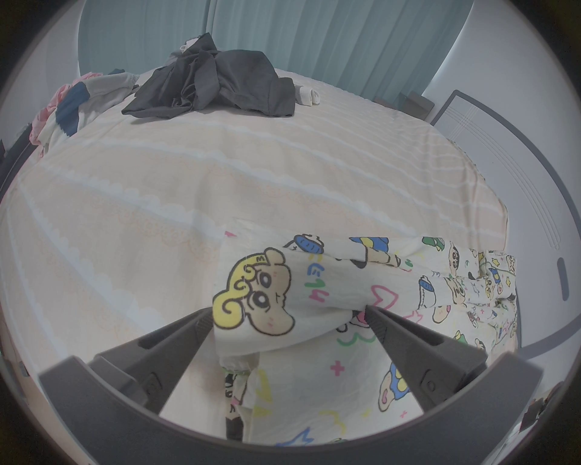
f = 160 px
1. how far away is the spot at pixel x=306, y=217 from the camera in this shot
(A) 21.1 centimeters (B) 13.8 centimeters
B
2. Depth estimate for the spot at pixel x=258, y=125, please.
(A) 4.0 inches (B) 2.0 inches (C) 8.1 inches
C
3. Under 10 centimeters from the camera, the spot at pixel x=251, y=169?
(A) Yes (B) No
B
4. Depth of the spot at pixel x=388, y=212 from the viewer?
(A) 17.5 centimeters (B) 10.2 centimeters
A
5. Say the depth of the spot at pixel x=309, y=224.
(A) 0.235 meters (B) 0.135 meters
B
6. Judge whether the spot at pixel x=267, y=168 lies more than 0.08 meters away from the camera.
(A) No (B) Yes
B
